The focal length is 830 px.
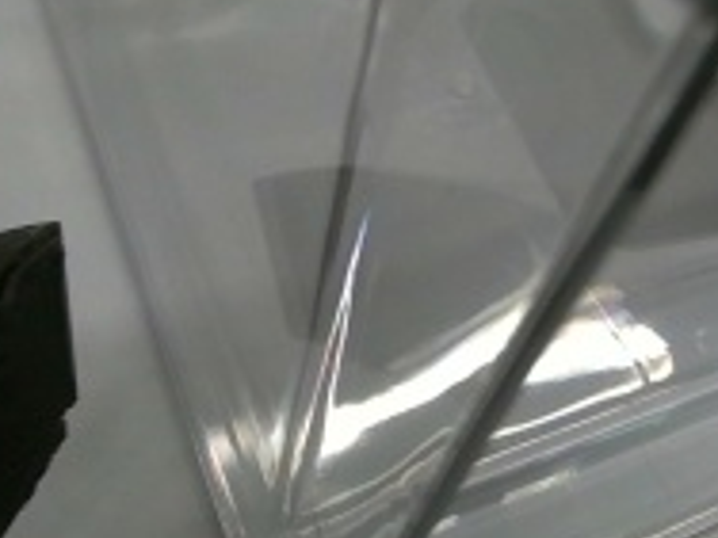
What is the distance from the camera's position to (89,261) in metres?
0.16

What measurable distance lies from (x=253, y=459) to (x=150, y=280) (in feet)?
0.14

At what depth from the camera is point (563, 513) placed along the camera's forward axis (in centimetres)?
14.3

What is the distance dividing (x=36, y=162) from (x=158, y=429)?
0.07m

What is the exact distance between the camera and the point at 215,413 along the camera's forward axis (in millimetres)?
142

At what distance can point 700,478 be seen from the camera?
0.15 m

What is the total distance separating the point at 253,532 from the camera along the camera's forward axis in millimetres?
132

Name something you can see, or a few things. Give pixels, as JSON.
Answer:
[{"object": "clear plastic box", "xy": [414, 238]}]

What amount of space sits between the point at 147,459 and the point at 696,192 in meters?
0.14

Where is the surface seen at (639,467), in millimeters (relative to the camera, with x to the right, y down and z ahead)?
(50, 35, 151)

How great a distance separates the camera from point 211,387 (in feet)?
0.47

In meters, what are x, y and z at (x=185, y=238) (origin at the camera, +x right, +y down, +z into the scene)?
(-0.033, -0.006, 0.157)

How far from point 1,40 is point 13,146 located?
3.6 centimetres

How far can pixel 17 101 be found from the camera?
178 mm

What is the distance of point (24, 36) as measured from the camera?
0.628ft
